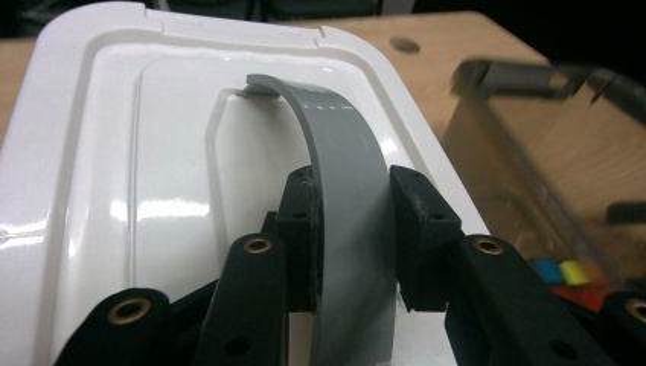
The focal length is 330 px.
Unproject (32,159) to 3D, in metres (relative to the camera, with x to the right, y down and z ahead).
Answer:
(-0.089, -0.007, 0.100)

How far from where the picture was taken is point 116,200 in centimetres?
11.4

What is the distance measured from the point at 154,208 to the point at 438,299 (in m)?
0.097

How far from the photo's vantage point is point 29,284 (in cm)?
8.5

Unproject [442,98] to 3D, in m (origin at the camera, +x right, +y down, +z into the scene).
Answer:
(0.156, -0.111, 0.431)

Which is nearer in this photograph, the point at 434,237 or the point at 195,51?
the point at 434,237

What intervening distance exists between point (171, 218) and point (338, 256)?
6.7 cm

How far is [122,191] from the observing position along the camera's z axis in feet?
0.386

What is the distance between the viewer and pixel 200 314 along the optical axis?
0.221 ft

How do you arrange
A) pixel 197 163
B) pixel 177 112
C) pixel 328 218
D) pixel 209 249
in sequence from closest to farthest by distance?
pixel 328 218 → pixel 209 249 → pixel 197 163 → pixel 177 112

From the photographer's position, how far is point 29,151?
0.332 feet

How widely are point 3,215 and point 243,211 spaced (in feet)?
0.223

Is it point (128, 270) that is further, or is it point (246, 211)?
point (246, 211)

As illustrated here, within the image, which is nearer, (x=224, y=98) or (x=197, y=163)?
(x=197, y=163)

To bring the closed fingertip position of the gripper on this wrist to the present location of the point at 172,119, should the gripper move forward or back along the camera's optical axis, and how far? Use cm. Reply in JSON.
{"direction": "forward", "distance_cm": 4.2}

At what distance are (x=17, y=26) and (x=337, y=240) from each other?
196.5 cm

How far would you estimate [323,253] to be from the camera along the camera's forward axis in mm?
79

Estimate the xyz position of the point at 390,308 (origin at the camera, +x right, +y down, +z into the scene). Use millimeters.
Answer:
(18, 33, 87)

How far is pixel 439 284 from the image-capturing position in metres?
0.078

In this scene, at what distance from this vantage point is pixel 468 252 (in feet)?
0.228

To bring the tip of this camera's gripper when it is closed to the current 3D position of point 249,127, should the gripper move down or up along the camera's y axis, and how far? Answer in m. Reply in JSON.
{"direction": "up", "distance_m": 0.035}

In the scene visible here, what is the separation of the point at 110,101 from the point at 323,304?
0.463 feet

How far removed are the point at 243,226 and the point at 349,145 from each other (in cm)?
5.3

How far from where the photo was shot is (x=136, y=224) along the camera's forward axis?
0.359 ft

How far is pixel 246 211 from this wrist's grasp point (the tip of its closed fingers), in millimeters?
42

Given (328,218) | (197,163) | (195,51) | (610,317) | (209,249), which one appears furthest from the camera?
(195,51)

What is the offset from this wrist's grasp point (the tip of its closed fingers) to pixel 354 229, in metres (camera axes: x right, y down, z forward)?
(-0.002, 0.004, -0.030)
